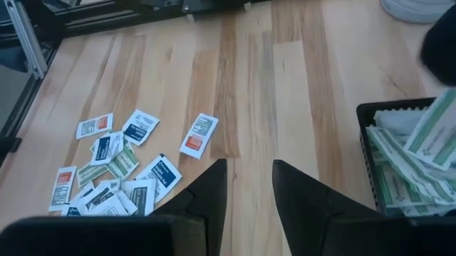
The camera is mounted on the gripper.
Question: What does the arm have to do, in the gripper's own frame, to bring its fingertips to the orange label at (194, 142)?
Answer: left by 0.058 meters, down by 0.073 meters, forward by 0.192 meters

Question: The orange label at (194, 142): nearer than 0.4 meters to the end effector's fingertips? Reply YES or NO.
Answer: YES

